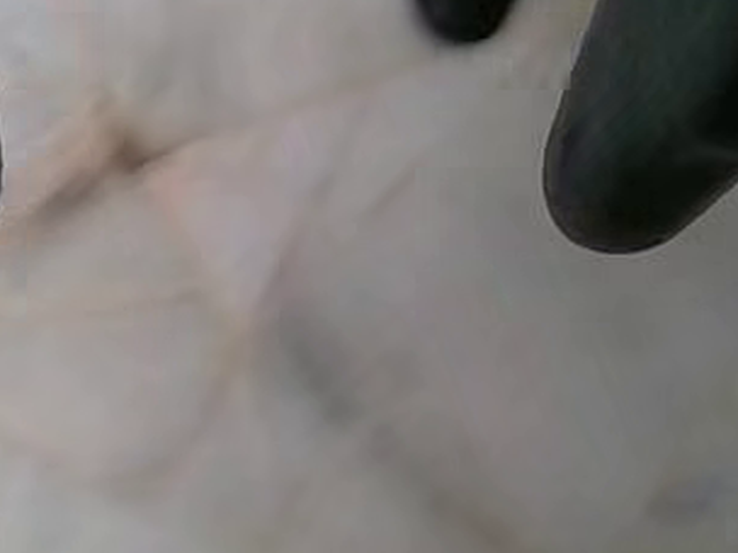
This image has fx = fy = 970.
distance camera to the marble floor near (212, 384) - 25.0 in
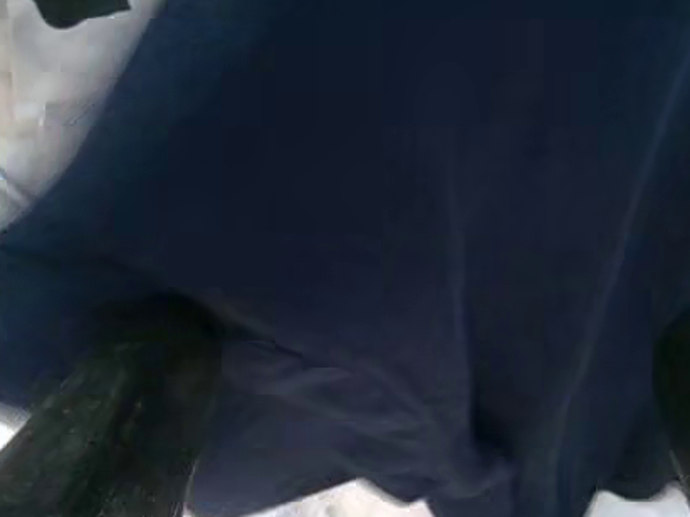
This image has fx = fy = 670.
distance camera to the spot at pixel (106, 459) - 2.6 in
